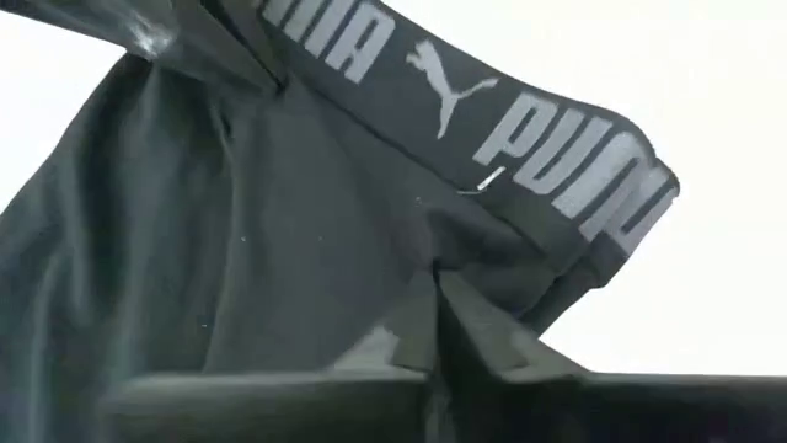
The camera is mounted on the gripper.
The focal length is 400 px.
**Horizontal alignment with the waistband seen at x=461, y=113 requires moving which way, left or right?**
right

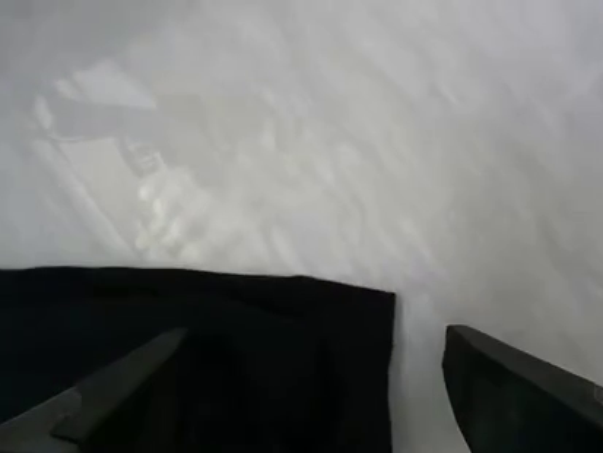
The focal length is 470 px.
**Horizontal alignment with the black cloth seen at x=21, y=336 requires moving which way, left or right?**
left

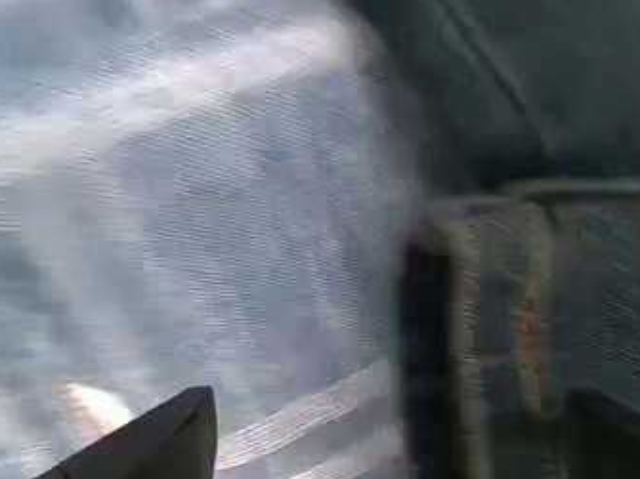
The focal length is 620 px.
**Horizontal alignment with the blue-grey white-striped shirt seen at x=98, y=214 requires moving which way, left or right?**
left

